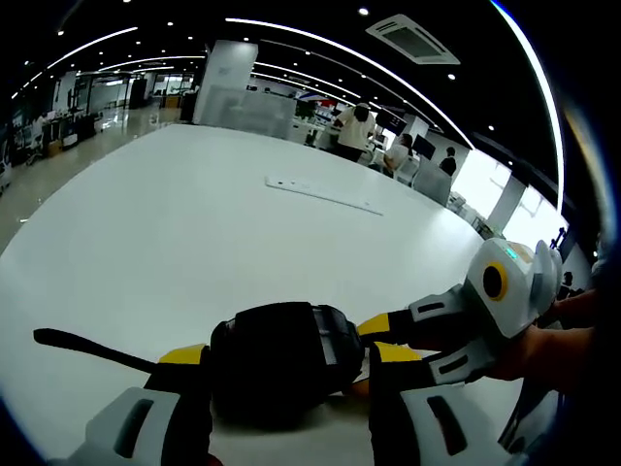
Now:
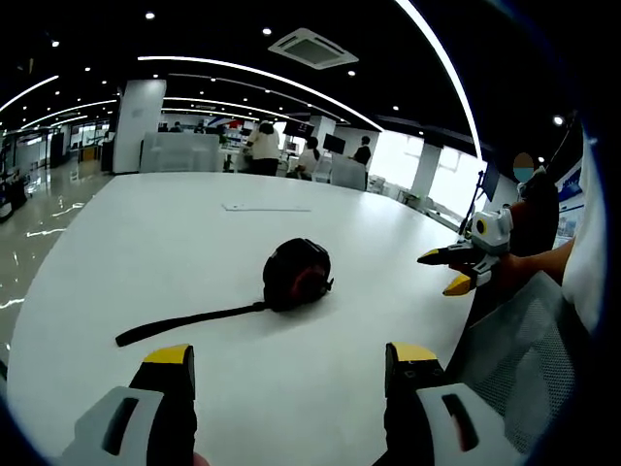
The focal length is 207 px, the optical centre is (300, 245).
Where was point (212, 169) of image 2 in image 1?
[281, 136]
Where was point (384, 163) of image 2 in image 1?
[468, 183]
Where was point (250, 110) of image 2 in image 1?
[345, 92]
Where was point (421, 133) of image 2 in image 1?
[510, 163]
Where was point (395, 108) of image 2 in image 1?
[490, 128]
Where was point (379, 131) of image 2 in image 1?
[470, 148]
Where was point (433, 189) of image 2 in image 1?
[508, 227]
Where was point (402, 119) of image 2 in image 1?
[496, 143]
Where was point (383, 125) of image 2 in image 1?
[475, 143]
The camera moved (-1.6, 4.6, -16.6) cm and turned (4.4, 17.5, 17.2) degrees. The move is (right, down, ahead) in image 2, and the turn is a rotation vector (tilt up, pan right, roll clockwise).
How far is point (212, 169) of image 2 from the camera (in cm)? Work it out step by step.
Same point in image 1: (281, 136)
Lens distortion: too large to triangulate
Depth: about 102.4 cm
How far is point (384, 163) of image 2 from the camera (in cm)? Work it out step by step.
Same point in image 1: (468, 183)
Lens distortion: too large to triangulate
Depth: about 601.0 cm
